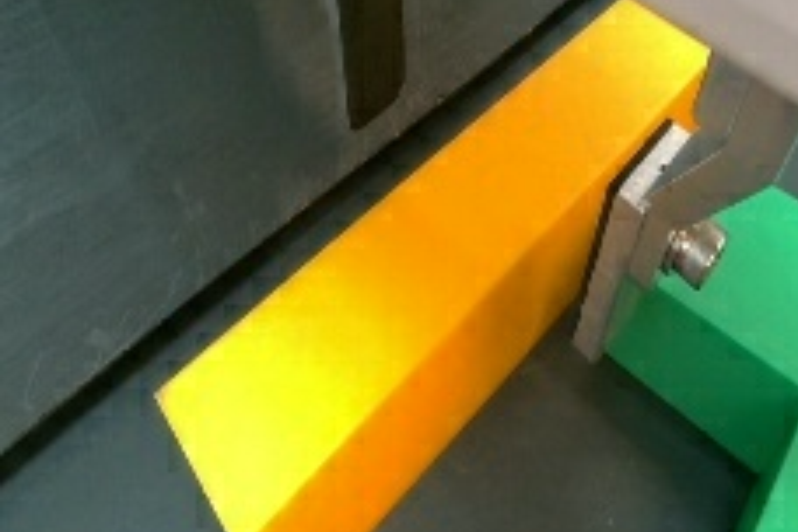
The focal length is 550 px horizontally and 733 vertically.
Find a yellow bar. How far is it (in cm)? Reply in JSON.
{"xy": [313, 418], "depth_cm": 11.4}
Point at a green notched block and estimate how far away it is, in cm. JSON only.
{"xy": [782, 355], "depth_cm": 12.4}
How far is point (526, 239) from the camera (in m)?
0.14
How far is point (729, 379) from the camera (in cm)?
13.3
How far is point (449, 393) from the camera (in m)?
0.14
